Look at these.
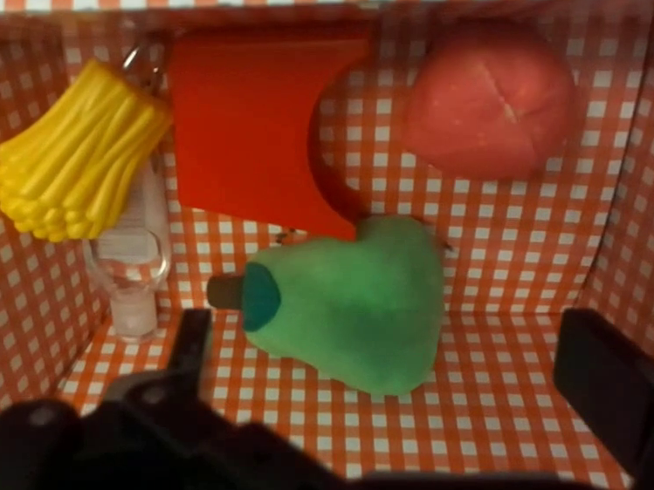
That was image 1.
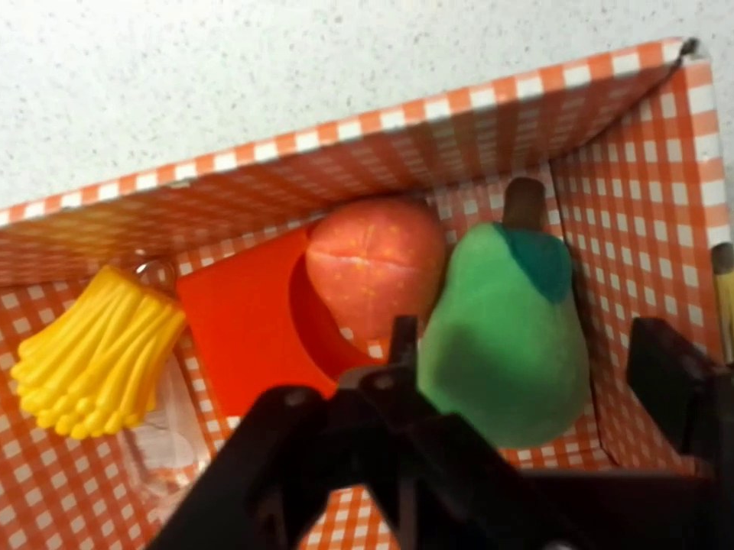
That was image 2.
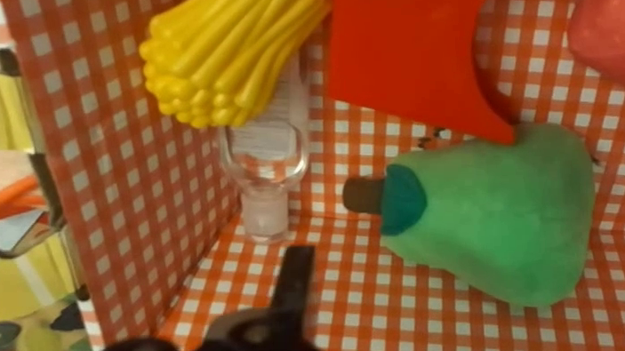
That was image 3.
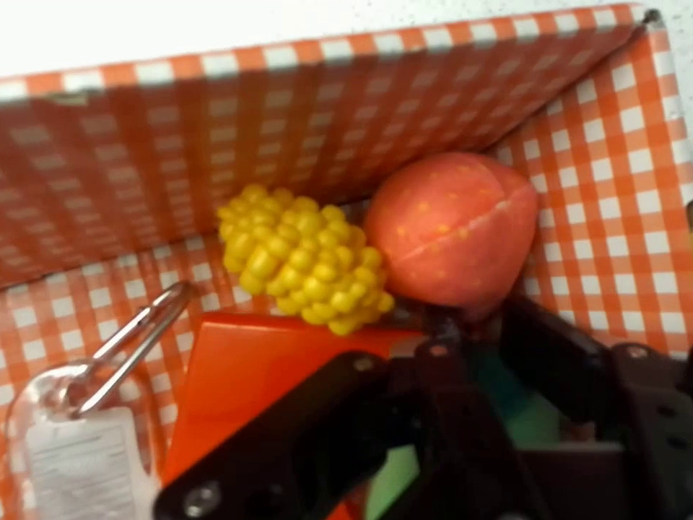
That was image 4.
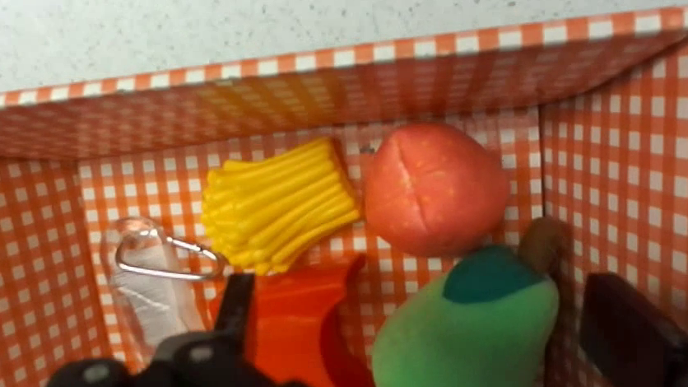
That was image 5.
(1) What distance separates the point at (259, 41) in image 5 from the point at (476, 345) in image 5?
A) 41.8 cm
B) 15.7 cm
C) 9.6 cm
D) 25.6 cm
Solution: B
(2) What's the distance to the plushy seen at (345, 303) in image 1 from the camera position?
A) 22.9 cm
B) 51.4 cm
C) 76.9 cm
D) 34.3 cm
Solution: A
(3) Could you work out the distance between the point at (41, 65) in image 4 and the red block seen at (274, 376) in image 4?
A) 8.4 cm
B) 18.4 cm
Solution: B
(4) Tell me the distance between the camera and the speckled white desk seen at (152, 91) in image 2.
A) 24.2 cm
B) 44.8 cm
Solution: A
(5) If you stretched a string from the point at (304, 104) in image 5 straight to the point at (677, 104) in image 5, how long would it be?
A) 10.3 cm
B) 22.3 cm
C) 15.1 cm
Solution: A
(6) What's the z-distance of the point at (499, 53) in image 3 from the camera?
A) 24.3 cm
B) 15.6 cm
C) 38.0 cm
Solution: A
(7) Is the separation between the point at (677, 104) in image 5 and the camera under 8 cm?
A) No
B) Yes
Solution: A
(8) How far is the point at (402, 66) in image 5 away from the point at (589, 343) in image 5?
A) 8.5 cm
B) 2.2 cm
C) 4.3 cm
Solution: A
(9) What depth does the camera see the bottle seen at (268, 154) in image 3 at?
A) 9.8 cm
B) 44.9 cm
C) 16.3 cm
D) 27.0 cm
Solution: D
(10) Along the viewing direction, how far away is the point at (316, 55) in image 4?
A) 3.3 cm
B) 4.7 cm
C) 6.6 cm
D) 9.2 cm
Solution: D
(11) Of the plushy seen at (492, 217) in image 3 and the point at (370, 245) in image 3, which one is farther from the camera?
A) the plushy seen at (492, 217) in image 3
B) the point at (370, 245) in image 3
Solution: B
